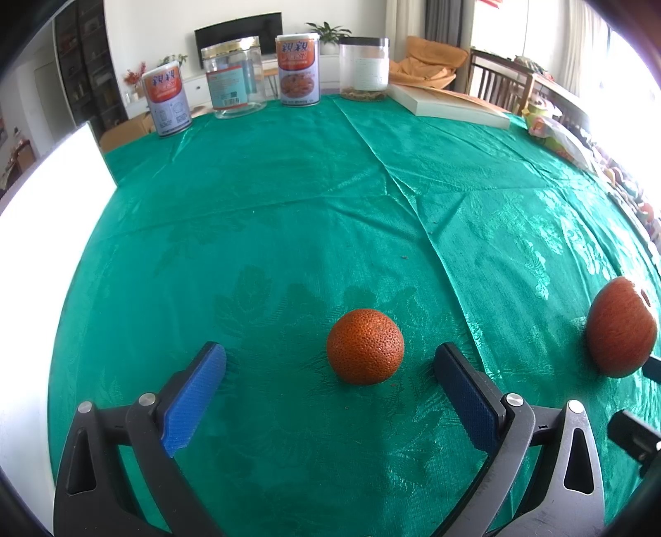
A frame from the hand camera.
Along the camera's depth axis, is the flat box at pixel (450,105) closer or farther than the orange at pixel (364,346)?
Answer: farther
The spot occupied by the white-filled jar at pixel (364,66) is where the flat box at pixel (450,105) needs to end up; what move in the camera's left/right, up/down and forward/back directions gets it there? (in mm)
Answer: left 131, then up 66, then forward 3
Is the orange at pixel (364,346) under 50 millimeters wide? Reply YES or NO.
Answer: YES.
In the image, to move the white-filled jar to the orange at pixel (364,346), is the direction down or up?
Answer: down
